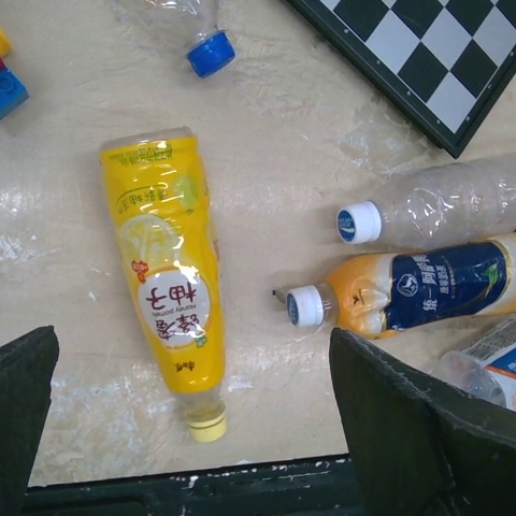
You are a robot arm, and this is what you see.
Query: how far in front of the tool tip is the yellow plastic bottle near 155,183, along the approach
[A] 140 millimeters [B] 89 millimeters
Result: A
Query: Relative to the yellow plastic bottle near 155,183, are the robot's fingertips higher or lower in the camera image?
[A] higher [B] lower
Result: B
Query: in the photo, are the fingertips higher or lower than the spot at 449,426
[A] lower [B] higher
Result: B
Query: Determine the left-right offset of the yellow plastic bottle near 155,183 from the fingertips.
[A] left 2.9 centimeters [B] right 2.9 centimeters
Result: A
